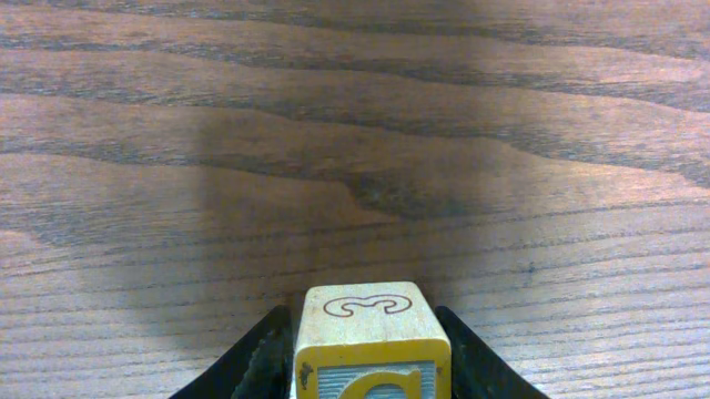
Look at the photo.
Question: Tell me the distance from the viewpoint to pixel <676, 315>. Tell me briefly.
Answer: Pixel <676, 315> sits about 10.5 cm away.

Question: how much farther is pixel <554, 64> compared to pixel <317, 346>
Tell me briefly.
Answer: 2.5 cm farther.

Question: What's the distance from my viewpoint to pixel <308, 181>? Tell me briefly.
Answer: Depth: 9.2 cm.

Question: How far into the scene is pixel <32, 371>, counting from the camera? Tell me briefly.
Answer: I'd estimate 9.4 cm.

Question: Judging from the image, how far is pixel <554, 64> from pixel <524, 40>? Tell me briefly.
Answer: Straight line: 1.0 cm.

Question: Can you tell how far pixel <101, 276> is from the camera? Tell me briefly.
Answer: 9.2 cm or so.

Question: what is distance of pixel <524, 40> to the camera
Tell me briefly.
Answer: It's about 9.1 cm away.

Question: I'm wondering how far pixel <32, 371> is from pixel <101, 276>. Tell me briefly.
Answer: Close to 3.2 cm.

